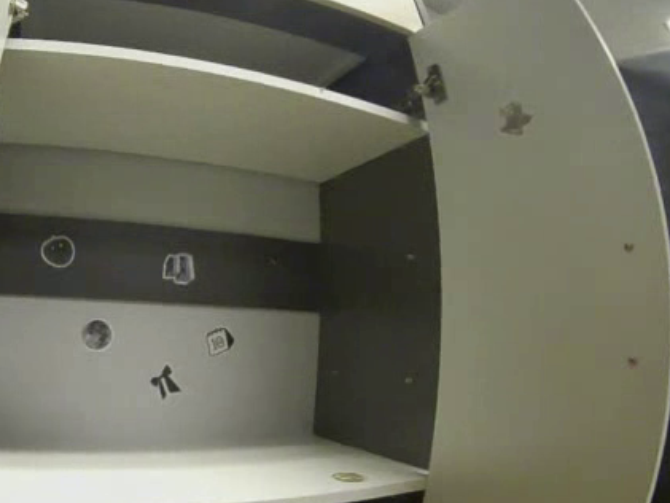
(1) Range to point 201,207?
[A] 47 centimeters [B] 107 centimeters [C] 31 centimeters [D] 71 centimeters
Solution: D
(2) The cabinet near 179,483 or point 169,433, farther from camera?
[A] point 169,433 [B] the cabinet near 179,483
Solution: A
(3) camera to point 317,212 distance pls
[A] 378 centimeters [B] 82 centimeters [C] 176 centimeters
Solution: B
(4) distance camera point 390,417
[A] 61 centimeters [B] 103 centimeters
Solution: A
